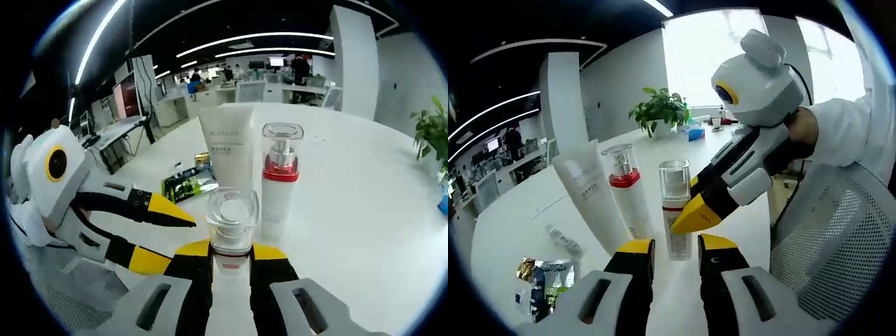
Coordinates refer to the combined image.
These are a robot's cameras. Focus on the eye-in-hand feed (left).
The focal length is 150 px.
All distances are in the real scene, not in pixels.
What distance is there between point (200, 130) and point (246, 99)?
4.480 ft

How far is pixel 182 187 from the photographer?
33.2cm

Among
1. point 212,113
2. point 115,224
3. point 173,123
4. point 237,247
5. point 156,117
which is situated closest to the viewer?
point 237,247

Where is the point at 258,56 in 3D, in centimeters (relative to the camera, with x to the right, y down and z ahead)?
(86.2, -402.5, 378.0)

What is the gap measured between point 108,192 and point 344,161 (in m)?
0.500

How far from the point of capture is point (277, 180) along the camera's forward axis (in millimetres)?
139

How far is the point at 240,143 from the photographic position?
14.4 centimetres

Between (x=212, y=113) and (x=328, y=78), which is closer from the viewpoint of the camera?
(x=212, y=113)

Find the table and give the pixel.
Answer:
[364, 210]

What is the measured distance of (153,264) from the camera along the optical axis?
81mm

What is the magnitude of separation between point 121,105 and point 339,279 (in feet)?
3.403

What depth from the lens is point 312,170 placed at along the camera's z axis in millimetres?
329

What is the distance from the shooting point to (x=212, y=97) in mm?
2441

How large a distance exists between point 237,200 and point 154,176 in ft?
1.276

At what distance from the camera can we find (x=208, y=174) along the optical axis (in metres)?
0.358

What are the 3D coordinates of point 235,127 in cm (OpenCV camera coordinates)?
(0.2, -4.5, 13.8)

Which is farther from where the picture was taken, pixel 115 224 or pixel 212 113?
pixel 115 224

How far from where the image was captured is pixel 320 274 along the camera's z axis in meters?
0.147

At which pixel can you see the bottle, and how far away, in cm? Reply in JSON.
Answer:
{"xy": [232, 218], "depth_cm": 7.4}
